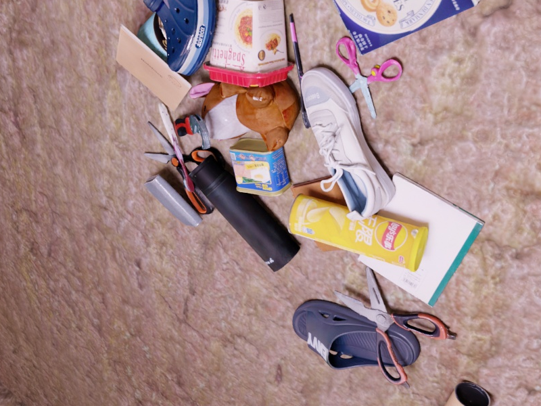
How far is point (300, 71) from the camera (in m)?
0.962
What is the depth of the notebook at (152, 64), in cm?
108.9
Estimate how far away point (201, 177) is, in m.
1.238
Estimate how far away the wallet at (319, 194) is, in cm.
107.1
